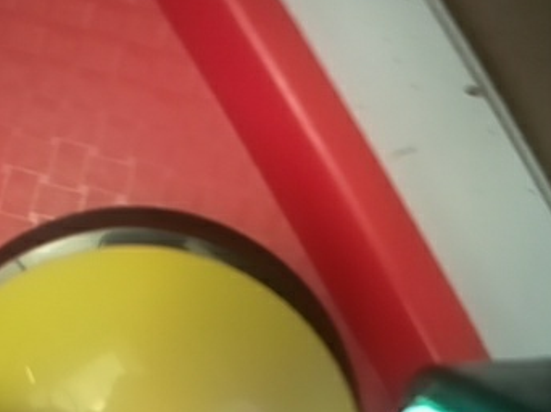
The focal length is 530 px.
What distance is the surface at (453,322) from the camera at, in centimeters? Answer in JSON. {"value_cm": 11}
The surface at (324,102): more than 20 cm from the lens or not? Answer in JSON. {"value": false}
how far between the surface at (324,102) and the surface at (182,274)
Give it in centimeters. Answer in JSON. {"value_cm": 5}
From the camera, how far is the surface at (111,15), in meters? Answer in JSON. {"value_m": 0.12}
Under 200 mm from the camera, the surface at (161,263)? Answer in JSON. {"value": true}
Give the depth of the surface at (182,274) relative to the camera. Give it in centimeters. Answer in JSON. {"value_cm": 8}
